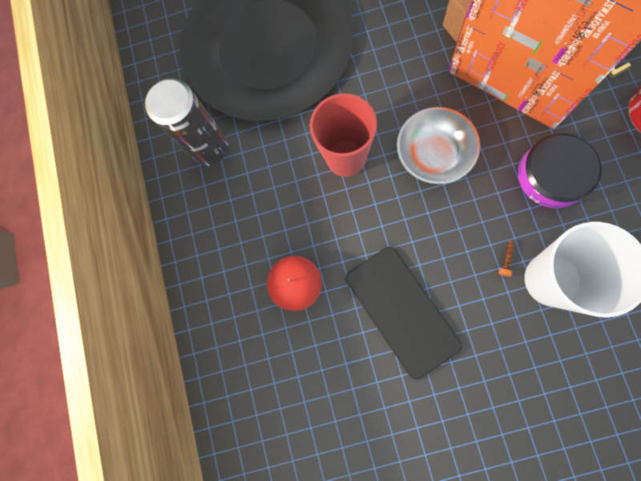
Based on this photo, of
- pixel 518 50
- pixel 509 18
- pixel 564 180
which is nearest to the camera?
pixel 509 18

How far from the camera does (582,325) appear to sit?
513 millimetres

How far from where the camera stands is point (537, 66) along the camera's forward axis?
0.482 metres

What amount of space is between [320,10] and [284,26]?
5.4 cm

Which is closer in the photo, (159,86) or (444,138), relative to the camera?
(159,86)

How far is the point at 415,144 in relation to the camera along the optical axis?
568 millimetres

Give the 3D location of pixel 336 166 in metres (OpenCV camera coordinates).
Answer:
(0.019, -0.089, 0.526)

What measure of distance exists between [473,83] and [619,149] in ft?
0.647

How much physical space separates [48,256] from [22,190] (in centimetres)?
120.8

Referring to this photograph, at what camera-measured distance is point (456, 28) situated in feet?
1.887

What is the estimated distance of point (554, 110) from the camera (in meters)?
0.527

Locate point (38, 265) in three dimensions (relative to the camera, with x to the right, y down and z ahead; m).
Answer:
(-0.845, 0.075, 1.317)

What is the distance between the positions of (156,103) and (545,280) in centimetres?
44.3

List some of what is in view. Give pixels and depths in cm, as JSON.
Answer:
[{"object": "cup", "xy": [344, 132], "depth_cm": 55.9}, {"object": "can", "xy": [186, 121], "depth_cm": 47.4}, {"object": "phone", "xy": [403, 313], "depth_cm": 52.7}, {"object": "bowl", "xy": [438, 145], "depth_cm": 56.5}]

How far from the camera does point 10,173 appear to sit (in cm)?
138.4

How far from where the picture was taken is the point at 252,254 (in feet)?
1.857

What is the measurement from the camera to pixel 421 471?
500 millimetres

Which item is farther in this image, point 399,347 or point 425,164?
point 425,164
